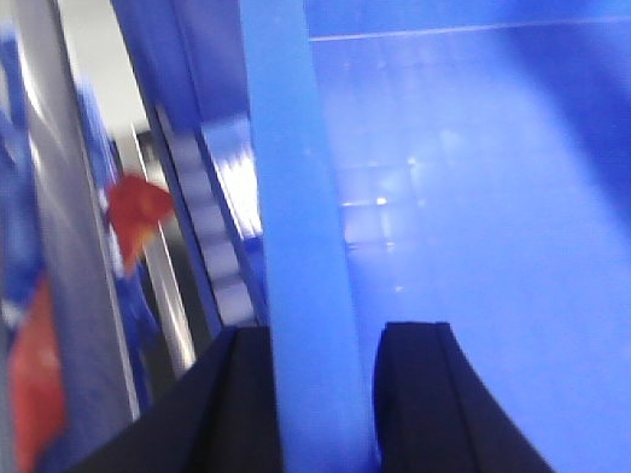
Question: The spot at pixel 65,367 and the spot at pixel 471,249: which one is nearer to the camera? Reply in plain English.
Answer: The spot at pixel 471,249, by the look of it.

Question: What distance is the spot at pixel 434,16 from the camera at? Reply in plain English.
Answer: Its depth is about 13.4 inches.

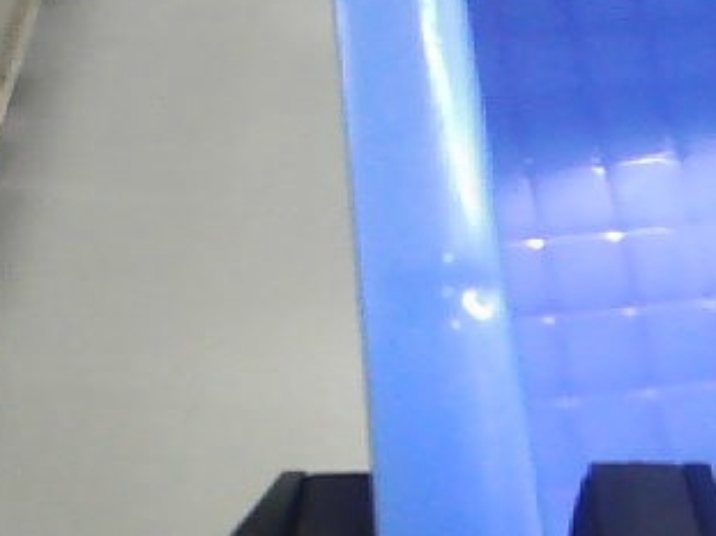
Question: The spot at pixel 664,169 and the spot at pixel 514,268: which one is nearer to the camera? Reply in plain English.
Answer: The spot at pixel 514,268, by the look of it.

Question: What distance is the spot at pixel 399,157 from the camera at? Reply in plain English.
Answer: Its depth is about 4.8 inches.

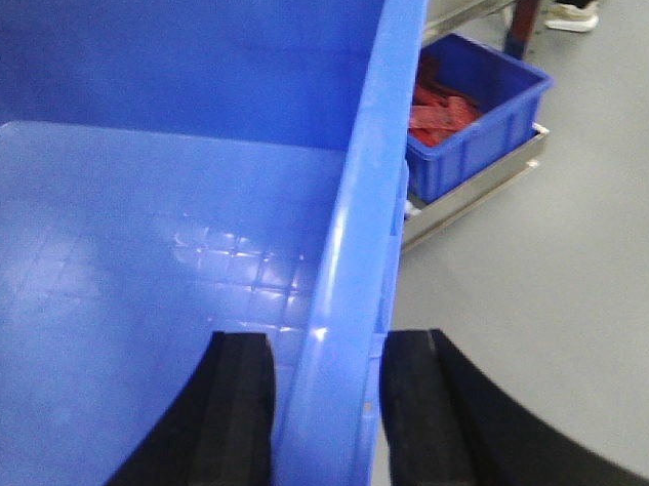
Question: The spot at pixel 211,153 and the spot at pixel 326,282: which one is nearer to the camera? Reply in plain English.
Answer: The spot at pixel 326,282, by the look of it.

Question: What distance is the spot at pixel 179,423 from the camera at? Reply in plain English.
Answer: Its depth is about 3.4 inches.

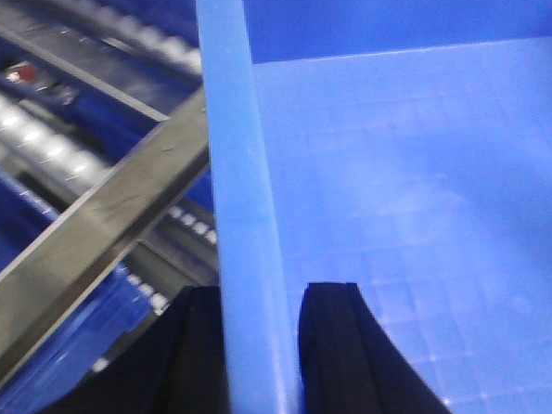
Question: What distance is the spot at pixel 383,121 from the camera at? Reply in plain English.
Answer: Its depth is about 12.4 inches.

